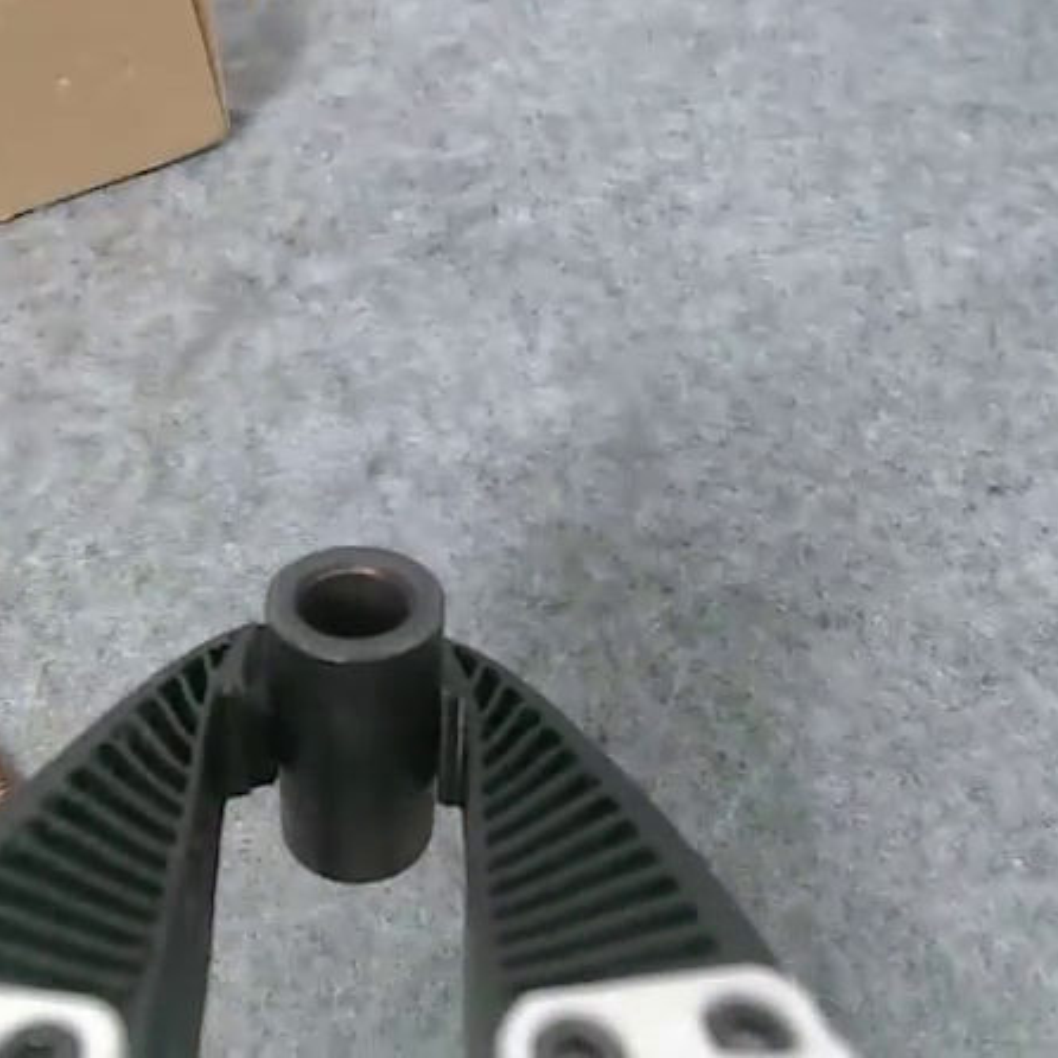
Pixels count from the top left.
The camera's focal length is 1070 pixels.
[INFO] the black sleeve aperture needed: 2.1 centimetres
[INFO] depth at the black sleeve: 11.3 centimetres
